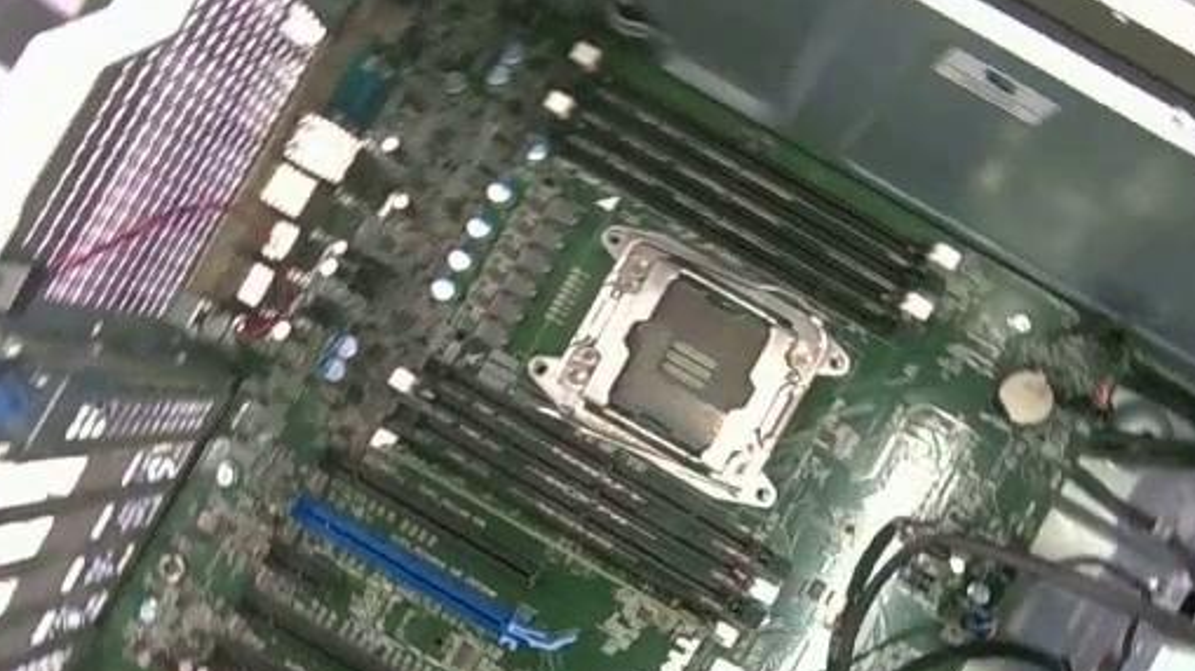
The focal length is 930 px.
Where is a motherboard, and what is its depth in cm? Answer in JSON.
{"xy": [602, 367], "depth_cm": 33.7}
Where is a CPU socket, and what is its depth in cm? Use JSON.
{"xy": [691, 364], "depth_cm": 34.1}
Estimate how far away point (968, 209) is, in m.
0.320
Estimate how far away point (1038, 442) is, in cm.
34.1
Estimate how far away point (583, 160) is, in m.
0.345
